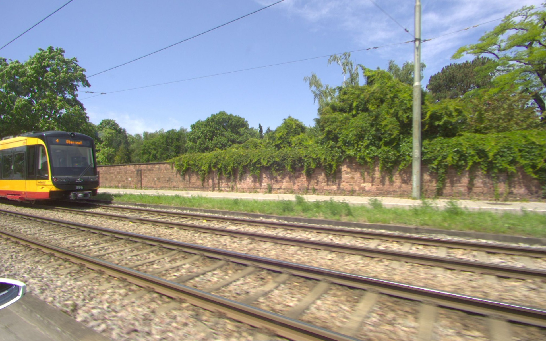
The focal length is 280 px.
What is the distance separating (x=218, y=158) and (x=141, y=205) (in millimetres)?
6152

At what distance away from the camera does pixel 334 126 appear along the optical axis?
1441cm

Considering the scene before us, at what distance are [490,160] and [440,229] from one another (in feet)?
22.4

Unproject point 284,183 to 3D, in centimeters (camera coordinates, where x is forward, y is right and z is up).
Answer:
(1614, 63, -44)

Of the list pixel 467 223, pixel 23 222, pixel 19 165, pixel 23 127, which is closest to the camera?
pixel 467 223

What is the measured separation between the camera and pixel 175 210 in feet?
37.9

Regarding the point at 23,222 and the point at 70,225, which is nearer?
the point at 70,225

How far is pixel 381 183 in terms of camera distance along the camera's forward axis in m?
13.5

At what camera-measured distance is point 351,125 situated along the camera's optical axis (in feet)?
46.3

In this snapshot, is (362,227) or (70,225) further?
(70,225)

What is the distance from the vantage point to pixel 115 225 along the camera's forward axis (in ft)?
28.4

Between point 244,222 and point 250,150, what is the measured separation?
9.68 meters

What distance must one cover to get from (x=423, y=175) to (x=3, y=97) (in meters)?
40.0

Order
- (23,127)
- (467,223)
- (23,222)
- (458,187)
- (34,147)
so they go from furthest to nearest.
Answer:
(23,127) > (34,147) > (458,187) > (23,222) > (467,223)

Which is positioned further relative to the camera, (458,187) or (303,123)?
(303,123)

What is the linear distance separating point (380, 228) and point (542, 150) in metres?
8.16

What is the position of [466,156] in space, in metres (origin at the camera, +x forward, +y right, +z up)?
(11.62, 8.03, 0.76)

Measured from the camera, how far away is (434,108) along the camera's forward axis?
12.2 meters

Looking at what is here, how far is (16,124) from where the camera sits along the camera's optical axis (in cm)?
3104

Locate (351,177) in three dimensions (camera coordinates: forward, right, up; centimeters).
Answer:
(1421, 396, -8)

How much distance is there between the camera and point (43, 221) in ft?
31.0

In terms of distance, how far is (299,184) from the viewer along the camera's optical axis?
51.3 ft

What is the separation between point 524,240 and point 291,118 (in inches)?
508
